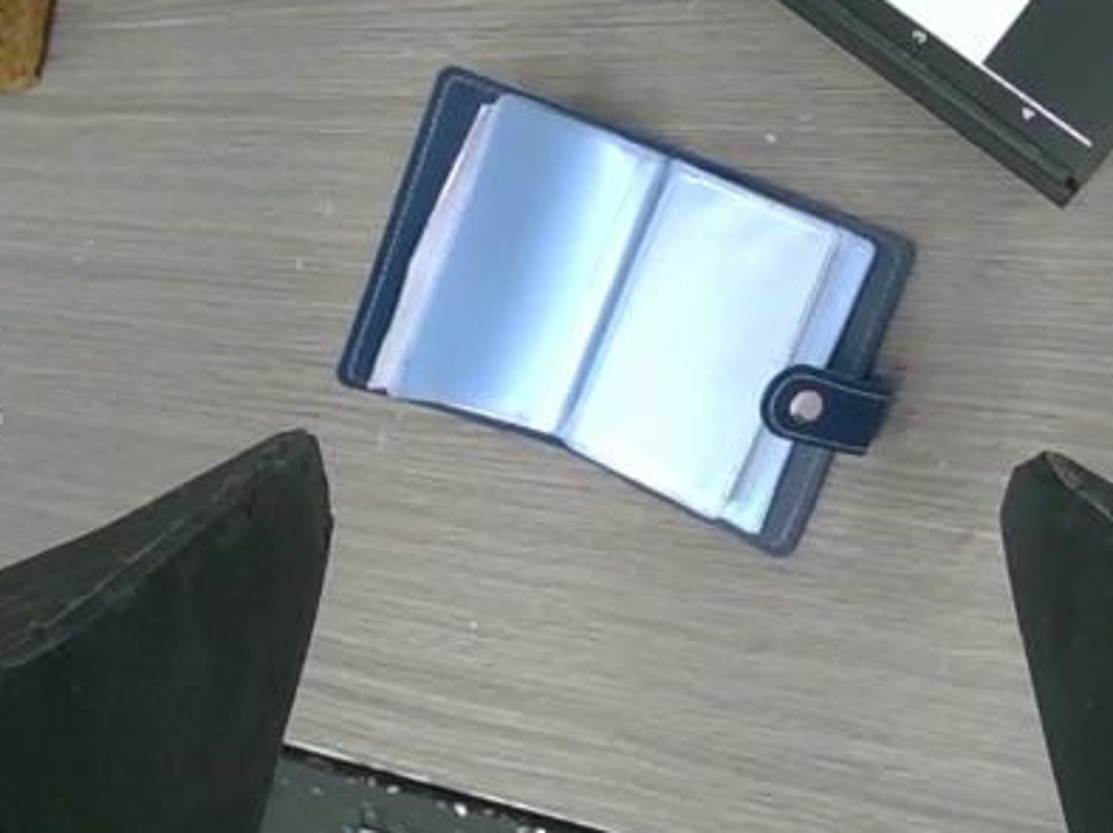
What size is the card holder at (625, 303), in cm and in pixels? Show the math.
Actual size ≈ 15.5 cm
Opposite edges: (392, 223), (885, 412)
Apparent size = √((885 − 392)² + (412 − 223)²) = 528 px
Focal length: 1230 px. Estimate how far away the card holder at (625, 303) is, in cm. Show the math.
Depth = focal length × actual size ÷ apparent size = 1230 × 15.5 ÷ 528 = 36.1 cm
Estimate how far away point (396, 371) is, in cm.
36.1
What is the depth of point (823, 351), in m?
0.36
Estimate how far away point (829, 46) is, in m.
0.37
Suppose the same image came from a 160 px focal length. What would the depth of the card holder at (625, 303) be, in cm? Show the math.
Depth = focal length × actual size ÷ apparent size = 160 × 15.5 ÷ 528 = 4.7 cm
